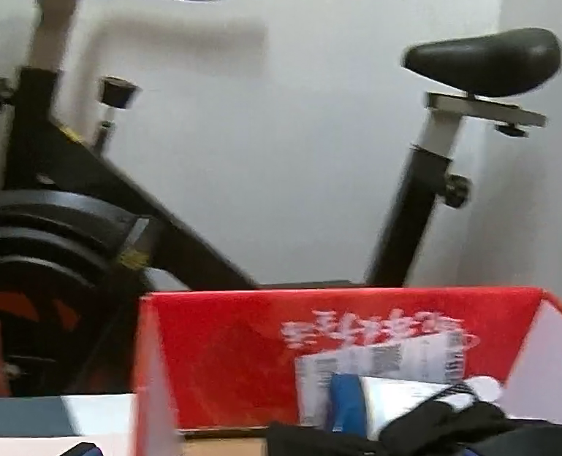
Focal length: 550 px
Determine whether the surface at <202, 209> is positioned at a distance of less than 140 centimetres from the camera. Return a boolean.
Answer:
True
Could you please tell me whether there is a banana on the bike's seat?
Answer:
No, there isn't.
Can you tell how far the surface at <125, 366> is from the camera? Round it. Reply in plain English.
Answer:
Approximately 81 centimetres.
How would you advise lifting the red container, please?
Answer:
Support it from underneath with both hands.
Estimate the real-world distance between the red cardboard box seen at <218, 354> and the surface at <125, 366>. Round it. Reply in plain English.
Answer:
Close to 51 centimetres.
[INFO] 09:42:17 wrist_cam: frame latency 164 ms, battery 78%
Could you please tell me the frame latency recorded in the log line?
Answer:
The recorded frame latency is 164 ms.
What's the z-distance of the red cardboard box seen at <218, 354> from the camera? Round it. Reply in plain English.
Answer:
I'd say 36 centimetres.
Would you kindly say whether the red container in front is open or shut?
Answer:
It is open.
